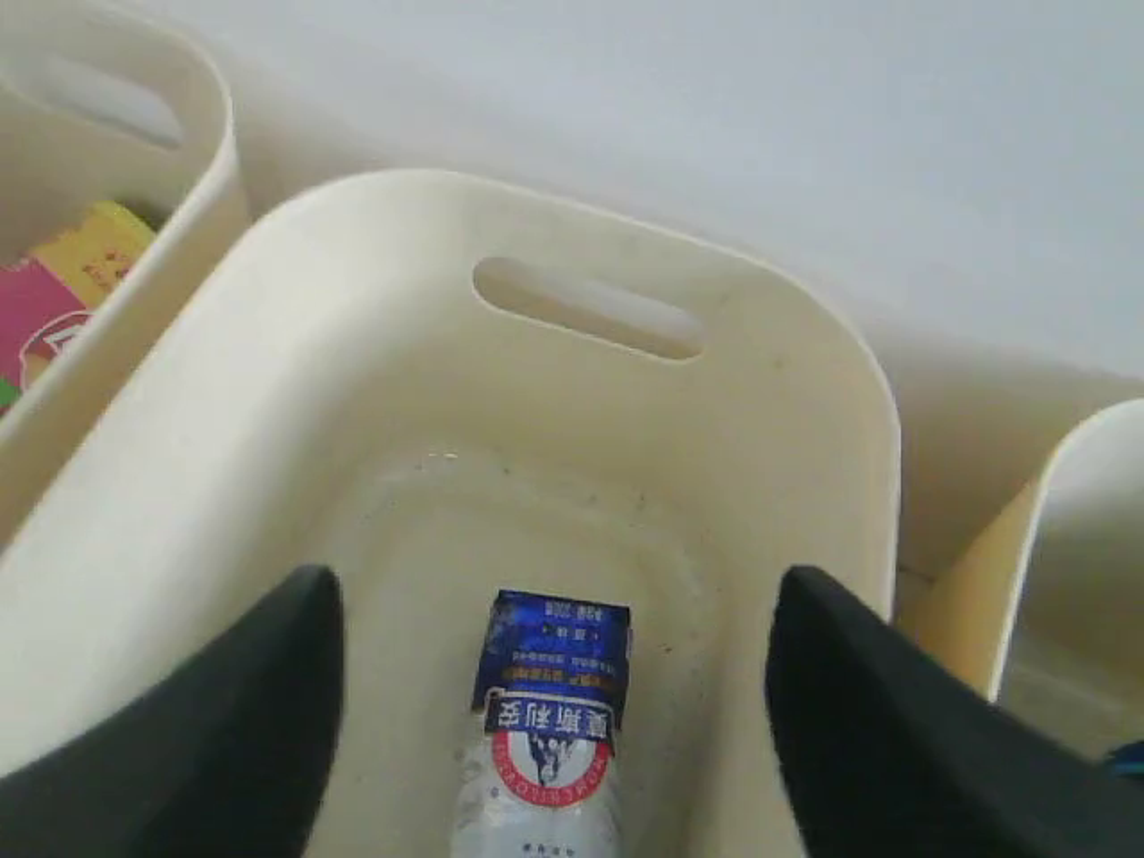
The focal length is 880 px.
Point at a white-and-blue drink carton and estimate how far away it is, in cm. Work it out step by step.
Pixel: (549, 705)
Edge pixels: (479, 723), (620, 732)
Size in pixels = √((620 - 479)² + (732 - 723)²) = 141 px
Physical size ≈ 4.2 cm
Depth = focal length × physical size / size in pixels = 880 × 4.2 / 141 = 26.2 cm
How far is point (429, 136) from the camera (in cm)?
27.3
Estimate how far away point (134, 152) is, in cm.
31.9
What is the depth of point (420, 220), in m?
0.260
